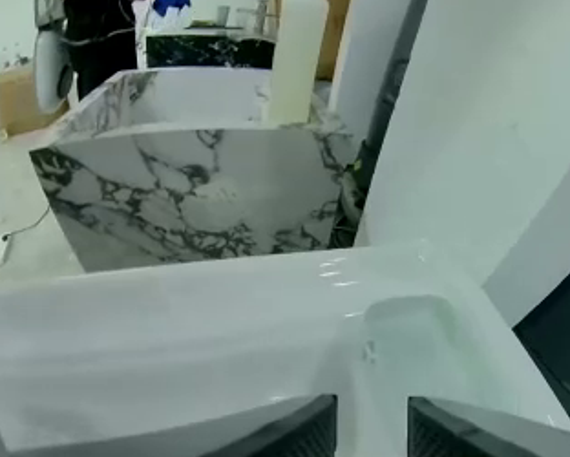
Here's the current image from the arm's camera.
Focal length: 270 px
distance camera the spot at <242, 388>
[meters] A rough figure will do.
Approximately 0.15 m.

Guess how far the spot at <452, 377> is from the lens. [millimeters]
Somewhere near 139 mm.

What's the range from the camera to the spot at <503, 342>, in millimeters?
Depth: 141 mm.

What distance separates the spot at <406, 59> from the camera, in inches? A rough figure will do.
Looks like 27 in.

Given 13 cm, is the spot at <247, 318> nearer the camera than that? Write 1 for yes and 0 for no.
0

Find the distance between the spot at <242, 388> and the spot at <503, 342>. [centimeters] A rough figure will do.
My estimate is 18 cm.

